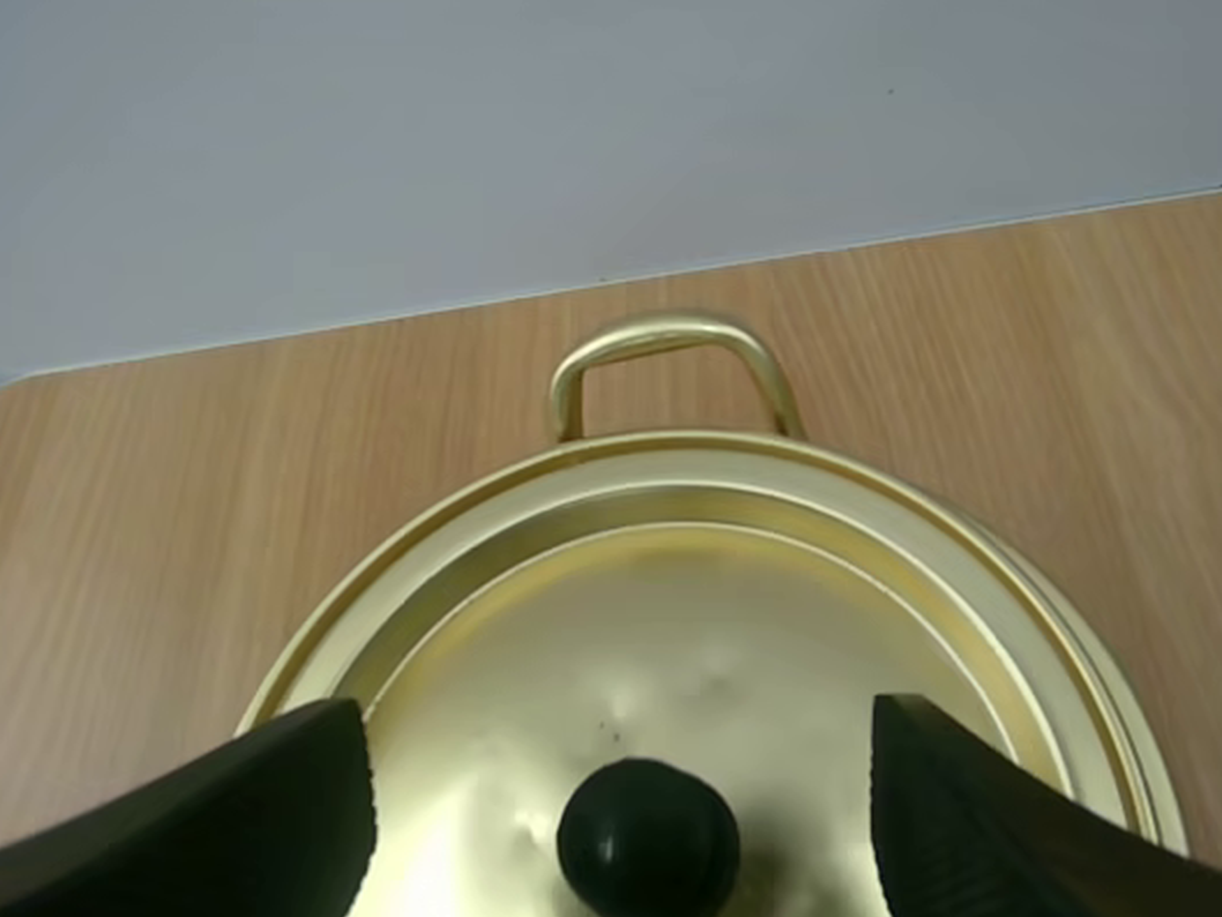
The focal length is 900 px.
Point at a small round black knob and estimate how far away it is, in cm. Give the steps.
Location: (647, 846)
Edge pixels: (566, 808), (731, 891)
Size in pixels = sqrt((731 - 566)^2 + (891 - 808)^2) = 185 px
Physical size: about 3.0 cm
Distance = focal length * physical size / size in pixels = 900 * 3.0 / 185 = 14.6 cm
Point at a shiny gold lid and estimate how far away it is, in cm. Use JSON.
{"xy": [747, 624], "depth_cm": 17.6}
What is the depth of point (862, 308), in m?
0.292
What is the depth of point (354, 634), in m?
0.181
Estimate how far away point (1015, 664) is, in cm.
16.2
